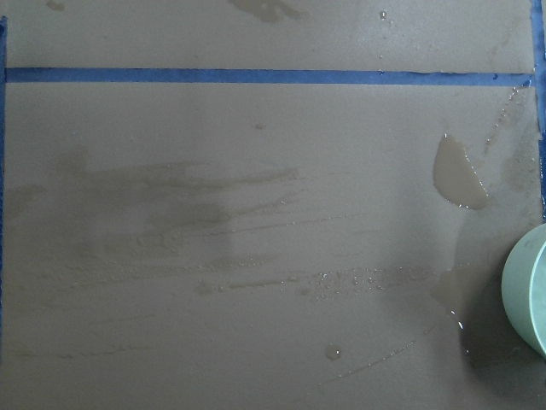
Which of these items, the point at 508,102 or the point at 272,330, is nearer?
the point at 272,330

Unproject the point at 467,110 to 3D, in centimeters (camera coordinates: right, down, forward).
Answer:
(14.5, -7.3, 29.8)

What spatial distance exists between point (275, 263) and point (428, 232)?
0.12m

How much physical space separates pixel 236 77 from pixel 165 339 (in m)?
0.19

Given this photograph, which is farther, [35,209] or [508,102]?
[508,102]

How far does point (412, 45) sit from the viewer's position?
0.971ft

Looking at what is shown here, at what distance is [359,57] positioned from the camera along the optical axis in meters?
0.29

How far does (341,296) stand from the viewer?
0.934 ft

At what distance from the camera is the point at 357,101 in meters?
0.29

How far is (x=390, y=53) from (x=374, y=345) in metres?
0.21

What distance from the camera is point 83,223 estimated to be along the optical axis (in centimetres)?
27.1

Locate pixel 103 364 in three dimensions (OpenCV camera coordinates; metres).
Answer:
(-0.115, 0.106, 0.268)

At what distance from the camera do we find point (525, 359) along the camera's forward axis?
29.5cm

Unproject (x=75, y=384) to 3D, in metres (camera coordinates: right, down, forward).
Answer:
(-0.133, 0.119, 0.266)

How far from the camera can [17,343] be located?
264 mm

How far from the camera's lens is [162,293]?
0.27 metres

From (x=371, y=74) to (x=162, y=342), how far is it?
0.794 ft

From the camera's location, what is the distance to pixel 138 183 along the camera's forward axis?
10.82 inches

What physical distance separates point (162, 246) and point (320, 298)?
11.7 centimetres

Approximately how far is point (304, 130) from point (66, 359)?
227mm

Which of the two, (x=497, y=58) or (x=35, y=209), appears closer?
(x=35, y=209)
